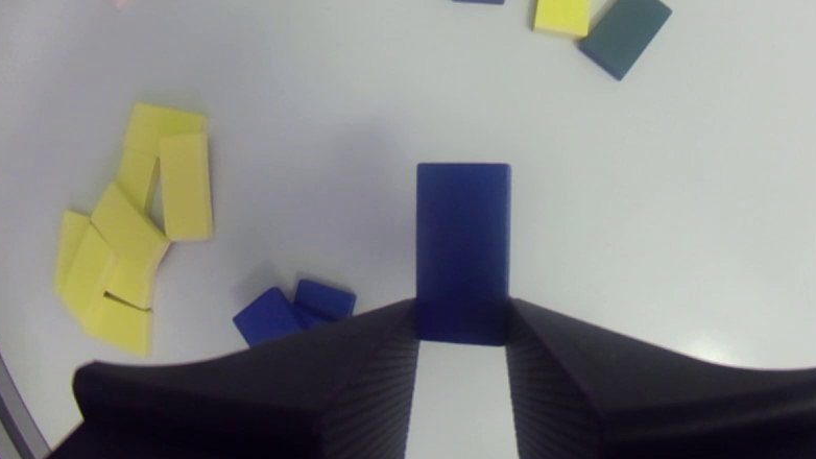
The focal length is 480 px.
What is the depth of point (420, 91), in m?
0.18
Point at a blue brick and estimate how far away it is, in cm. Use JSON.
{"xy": [462, 240], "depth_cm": 12.2}
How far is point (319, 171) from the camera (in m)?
0.17
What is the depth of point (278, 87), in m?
0.18
